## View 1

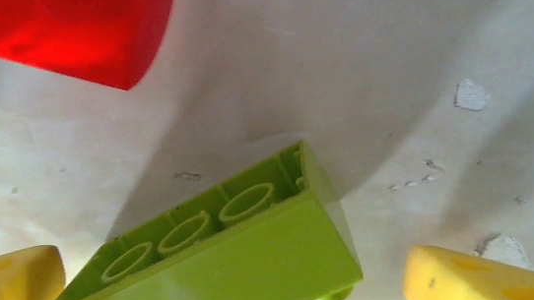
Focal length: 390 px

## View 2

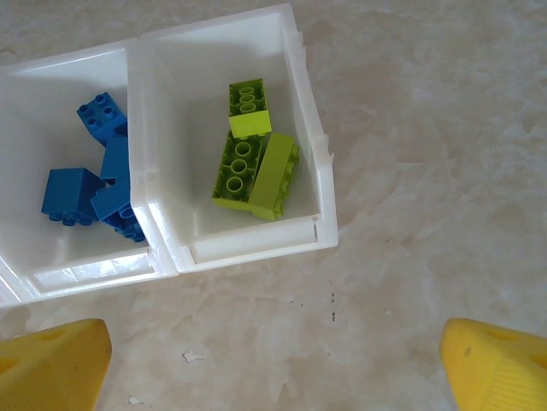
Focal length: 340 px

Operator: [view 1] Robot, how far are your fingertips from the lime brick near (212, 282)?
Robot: 1.7 cm
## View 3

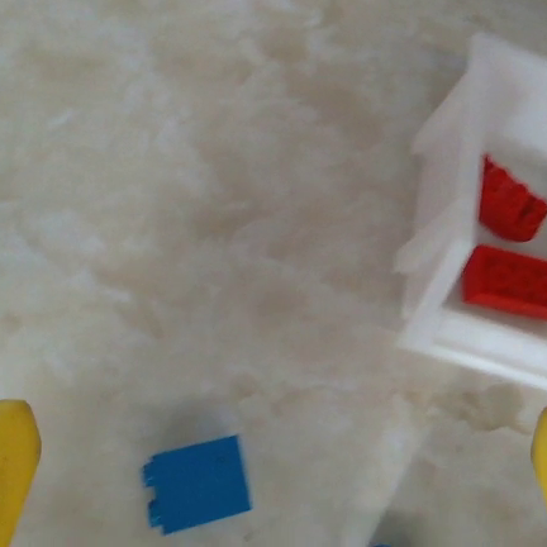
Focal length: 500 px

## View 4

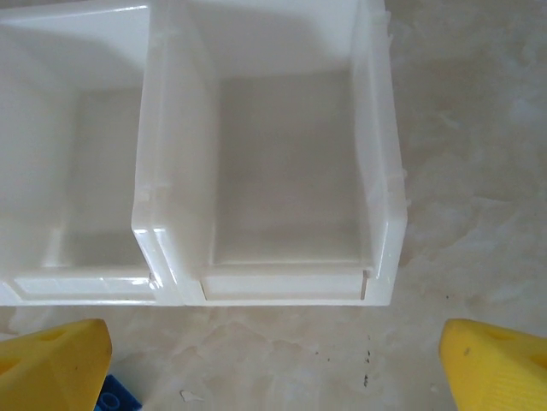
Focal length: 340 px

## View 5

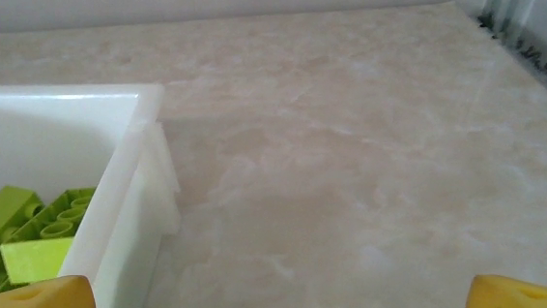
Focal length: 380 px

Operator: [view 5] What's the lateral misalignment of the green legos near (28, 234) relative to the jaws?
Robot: 11.6 cm left
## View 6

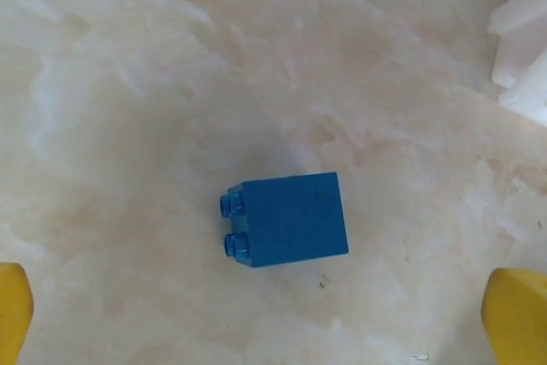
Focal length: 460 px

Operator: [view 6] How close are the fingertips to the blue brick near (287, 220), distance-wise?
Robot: 7.8 cm
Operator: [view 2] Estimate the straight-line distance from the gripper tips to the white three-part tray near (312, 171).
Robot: 15.5 cm
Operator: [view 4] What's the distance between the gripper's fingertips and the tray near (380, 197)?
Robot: 9.2 cm
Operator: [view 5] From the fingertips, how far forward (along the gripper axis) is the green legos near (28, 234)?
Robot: 7.1 cm
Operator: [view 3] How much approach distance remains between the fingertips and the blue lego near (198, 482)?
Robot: 7.7 cm
